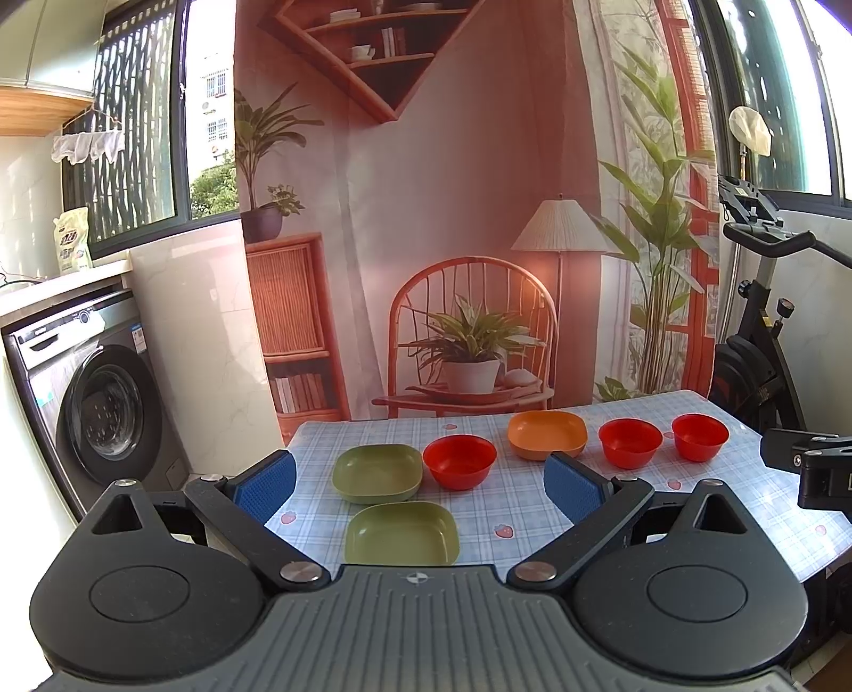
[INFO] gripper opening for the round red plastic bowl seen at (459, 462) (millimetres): 112
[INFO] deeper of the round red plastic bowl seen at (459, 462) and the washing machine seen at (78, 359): washing machine
